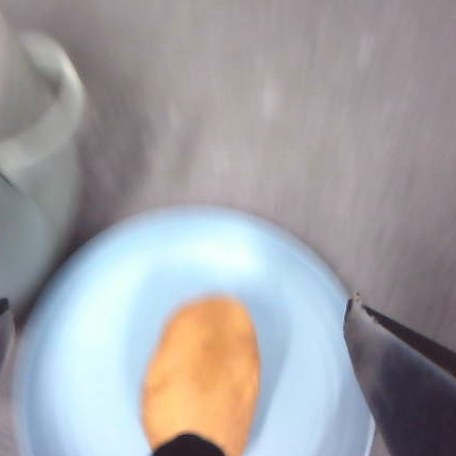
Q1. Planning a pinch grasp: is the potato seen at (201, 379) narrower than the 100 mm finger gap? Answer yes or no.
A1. Yes.

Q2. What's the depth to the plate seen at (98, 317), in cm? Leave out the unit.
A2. 30.8

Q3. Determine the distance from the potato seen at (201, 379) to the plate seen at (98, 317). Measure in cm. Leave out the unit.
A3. 9.9

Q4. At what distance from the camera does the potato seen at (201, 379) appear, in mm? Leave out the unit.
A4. 233

